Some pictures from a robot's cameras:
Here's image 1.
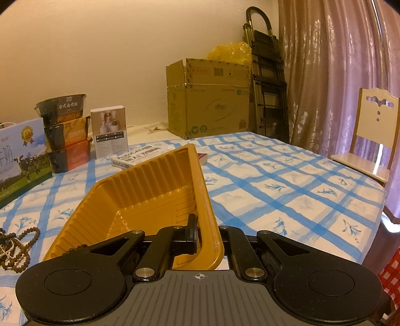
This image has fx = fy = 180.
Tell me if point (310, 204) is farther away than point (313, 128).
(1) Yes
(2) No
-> 2
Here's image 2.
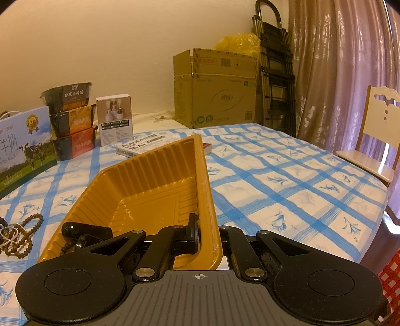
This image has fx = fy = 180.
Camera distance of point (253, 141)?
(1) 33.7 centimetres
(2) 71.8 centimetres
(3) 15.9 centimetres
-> 2
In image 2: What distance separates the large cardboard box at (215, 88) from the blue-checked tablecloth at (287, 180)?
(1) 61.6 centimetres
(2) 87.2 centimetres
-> 1
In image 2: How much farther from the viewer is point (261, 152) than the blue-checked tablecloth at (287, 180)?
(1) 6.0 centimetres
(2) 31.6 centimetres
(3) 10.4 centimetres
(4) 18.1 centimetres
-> 4
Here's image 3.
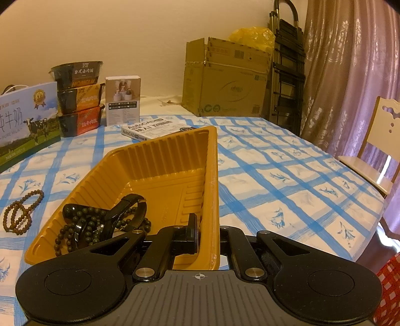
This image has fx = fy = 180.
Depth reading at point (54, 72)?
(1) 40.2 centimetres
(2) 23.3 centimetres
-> 1
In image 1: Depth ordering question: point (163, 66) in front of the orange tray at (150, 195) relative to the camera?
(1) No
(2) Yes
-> 1
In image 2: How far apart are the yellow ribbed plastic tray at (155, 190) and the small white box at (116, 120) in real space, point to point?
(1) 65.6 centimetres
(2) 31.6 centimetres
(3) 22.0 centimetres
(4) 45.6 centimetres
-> 4
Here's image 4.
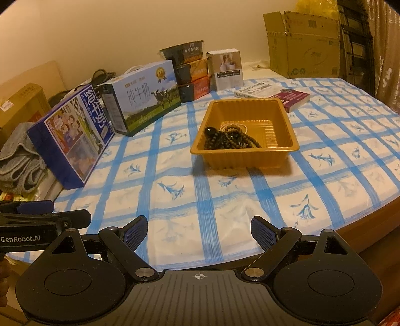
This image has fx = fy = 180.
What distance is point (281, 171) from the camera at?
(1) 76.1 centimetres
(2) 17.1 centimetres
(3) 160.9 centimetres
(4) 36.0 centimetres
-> 4
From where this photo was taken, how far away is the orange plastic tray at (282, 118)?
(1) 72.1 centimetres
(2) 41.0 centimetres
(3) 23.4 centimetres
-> 2
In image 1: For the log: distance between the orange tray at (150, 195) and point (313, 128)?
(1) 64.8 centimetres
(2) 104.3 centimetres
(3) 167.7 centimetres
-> 3
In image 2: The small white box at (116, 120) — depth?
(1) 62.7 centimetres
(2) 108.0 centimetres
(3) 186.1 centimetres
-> 1
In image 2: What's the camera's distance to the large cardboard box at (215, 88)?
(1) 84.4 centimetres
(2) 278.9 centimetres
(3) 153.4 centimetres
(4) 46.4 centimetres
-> 1
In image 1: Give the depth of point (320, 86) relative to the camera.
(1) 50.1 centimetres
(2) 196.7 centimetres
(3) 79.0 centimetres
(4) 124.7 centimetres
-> 4
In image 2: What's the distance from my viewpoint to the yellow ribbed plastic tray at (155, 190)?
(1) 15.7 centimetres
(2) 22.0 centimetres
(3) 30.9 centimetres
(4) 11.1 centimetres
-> 3
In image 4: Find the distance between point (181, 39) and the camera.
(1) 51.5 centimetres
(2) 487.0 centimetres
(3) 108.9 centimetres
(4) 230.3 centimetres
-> 3
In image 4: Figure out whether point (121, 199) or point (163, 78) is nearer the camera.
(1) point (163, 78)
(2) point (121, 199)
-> 2
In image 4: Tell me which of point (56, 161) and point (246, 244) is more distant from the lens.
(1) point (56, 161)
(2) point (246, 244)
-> 1
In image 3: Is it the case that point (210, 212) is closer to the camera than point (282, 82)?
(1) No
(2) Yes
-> 2
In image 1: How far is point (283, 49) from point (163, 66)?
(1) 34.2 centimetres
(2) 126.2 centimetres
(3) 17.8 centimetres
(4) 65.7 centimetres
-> 2
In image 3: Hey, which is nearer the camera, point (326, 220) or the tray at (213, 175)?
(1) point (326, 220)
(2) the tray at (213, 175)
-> 2
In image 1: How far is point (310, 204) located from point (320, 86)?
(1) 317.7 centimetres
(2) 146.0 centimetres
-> 2
